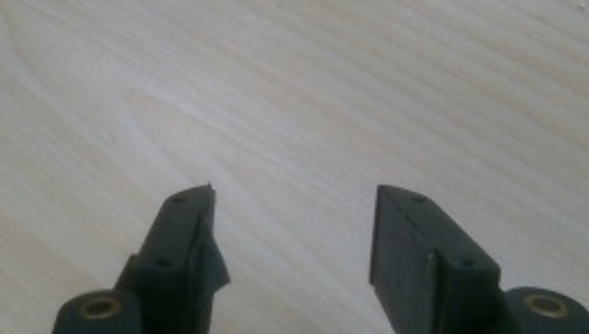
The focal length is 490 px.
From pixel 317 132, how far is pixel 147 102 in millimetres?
66

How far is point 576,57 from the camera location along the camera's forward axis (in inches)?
7.43

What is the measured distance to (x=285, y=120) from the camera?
0.18 metres

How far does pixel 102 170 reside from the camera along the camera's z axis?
0.18 m

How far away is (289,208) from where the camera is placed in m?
0.17

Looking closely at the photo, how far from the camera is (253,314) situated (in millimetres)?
159

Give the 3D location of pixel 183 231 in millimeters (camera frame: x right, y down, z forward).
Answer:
(-19, 11, 82)

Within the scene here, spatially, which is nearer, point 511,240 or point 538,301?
point 538,301

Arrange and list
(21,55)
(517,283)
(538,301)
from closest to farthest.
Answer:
(538,301), (517,283), (21,55)

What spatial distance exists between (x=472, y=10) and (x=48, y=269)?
185mm

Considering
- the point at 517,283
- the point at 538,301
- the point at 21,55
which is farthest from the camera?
the point at 21,55

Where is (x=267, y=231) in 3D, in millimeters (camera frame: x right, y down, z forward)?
(-10, 22, 169)

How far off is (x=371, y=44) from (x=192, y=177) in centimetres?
8.5

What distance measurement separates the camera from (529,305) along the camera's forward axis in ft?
0.23

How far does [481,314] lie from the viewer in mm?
74

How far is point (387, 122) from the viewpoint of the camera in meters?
0.18

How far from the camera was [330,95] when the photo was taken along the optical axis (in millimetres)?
186

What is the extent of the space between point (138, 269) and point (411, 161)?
0.411 ft

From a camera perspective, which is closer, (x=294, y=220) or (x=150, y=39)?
(x=294, y=220)

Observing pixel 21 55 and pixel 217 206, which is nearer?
pixel 217 206

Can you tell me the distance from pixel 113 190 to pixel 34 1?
96 mm

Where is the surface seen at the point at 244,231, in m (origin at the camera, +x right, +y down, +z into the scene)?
(-0.017, 0.022, 0.169)

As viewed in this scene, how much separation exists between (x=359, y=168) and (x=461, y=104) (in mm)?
44
